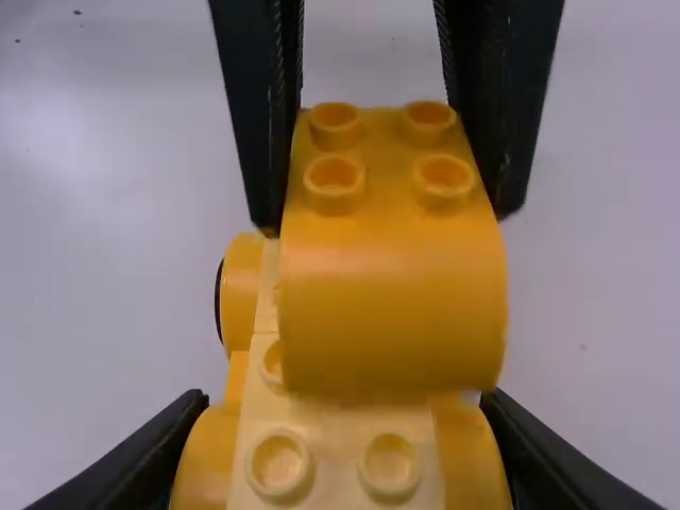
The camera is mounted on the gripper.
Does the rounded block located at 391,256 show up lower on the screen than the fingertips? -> no
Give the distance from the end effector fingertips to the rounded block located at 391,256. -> 51 mm
